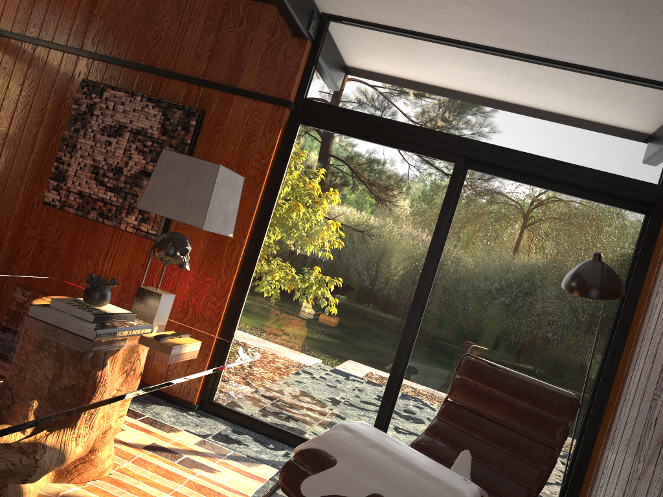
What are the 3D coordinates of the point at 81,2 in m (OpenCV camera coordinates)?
(-1.70, -1.67, 3.90)

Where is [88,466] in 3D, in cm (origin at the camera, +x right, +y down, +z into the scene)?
(-95, 85, 225)

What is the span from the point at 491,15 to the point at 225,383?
2577mm

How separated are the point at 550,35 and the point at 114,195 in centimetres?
272

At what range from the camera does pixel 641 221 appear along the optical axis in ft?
10.3

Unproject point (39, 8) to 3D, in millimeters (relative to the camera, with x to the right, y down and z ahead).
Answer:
(-2021, -1659, 3970)

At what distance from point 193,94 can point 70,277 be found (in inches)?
56.6

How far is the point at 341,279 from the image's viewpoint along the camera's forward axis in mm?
3422

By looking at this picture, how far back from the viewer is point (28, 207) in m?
3.86

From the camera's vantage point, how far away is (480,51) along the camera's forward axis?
3351 mm

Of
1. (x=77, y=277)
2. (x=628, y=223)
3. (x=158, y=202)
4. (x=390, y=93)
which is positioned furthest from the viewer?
(x=77, y=277)

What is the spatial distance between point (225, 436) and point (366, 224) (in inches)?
57.4

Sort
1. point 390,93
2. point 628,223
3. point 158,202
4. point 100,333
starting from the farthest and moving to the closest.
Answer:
point 390,93
point 628,223
point 158,202
point 100,333

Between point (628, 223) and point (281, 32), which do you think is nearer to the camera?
point (628, 223)

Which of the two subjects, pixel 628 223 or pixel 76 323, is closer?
pixel 76 323

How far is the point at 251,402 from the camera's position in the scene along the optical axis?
3484mm

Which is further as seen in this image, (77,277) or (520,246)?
(77,277)

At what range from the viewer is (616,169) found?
3.13m

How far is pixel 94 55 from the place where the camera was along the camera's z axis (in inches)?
150

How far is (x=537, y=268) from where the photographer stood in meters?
3.22

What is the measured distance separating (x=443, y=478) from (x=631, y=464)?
1050 mm

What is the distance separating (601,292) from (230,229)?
1.64m

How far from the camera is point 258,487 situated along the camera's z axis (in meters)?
2.69
